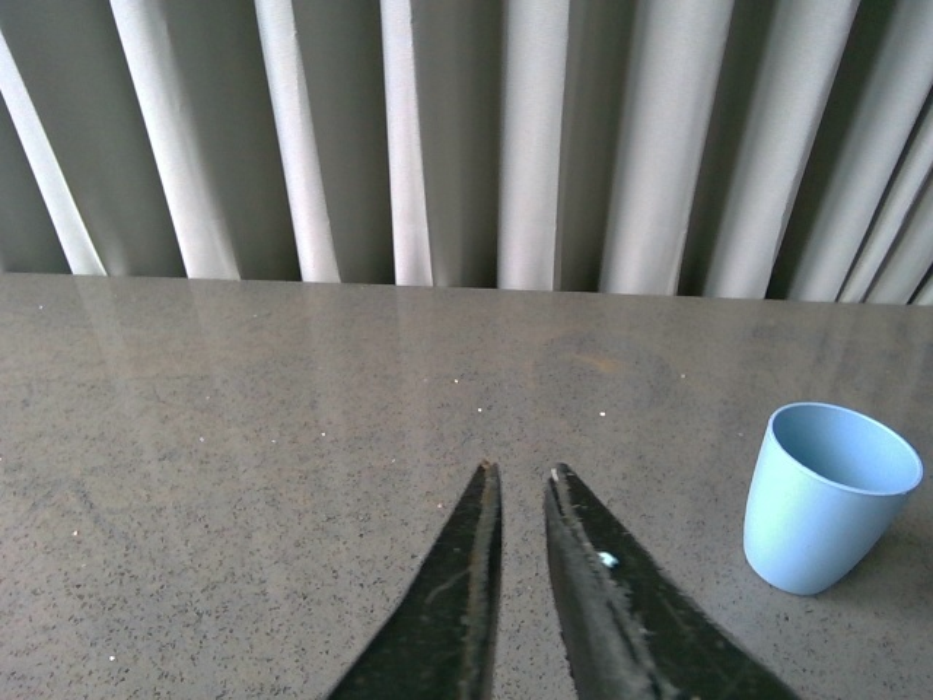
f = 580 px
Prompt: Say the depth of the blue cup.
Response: ~0.357 meters

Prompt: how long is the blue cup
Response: ~0.117 meters

